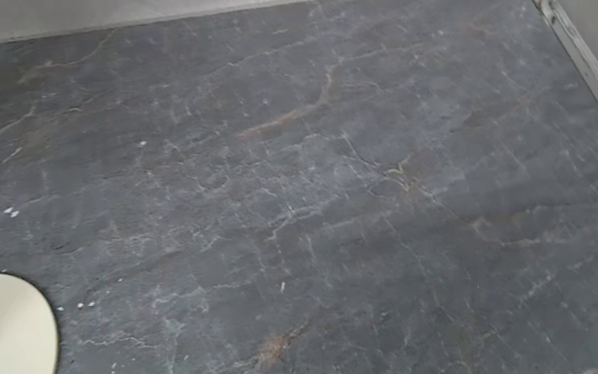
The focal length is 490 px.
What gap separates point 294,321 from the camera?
1.015 feet

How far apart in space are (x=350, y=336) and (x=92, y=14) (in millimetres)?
426

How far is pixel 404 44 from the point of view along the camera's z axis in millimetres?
444

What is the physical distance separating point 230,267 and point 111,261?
8.5 cm

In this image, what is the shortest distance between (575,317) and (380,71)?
23.6 centimetres

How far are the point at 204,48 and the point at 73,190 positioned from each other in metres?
0.17

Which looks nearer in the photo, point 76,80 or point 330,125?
point 330,125

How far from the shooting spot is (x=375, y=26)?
46.3 centimetres

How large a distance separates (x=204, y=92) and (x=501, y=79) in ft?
0.85

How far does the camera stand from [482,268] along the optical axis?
31.3cm

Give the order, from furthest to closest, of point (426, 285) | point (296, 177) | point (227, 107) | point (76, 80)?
1. point (76, 80)
2. point (227, 107)
3. point (296, 177)
4. point (426, 285)

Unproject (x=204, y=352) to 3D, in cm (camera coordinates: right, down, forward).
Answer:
(-5.7, 9.3, 30.5)

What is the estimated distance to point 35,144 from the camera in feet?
1.38

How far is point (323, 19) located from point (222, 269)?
26.4 centimetres

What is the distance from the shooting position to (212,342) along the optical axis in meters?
0.31

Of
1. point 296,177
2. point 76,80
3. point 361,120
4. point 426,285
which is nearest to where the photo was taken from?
point 426,285

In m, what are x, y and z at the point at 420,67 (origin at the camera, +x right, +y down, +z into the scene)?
(0.109, -0.100, 0.423)

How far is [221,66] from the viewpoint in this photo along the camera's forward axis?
0.45 metres

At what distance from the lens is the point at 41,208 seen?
0.38 metres

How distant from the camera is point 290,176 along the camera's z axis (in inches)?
14.65

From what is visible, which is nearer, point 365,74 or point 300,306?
point 300,306

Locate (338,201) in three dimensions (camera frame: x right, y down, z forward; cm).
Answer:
(2.9, 0.9, 35.4)

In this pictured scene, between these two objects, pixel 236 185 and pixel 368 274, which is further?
pixel 236 185
